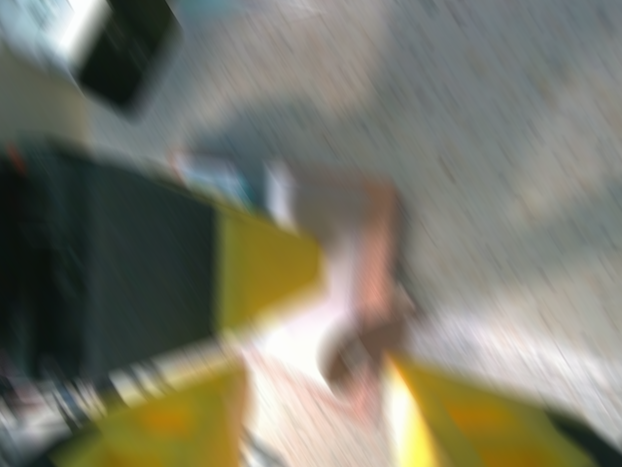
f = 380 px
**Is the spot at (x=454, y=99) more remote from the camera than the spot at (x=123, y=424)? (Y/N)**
Y.

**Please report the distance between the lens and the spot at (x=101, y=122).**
30.2 centimetres.

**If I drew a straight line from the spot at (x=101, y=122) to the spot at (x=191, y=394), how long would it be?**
29.9 centimetres.

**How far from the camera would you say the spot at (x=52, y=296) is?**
10.3 centimetres.

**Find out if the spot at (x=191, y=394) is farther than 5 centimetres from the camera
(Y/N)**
Y.

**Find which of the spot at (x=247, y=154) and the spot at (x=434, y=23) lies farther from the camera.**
The spot at (x=247, y=154).

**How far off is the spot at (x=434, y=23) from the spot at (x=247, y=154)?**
10.9 centimetres.

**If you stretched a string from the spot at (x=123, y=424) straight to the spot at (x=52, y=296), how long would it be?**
5.8 centimetres.

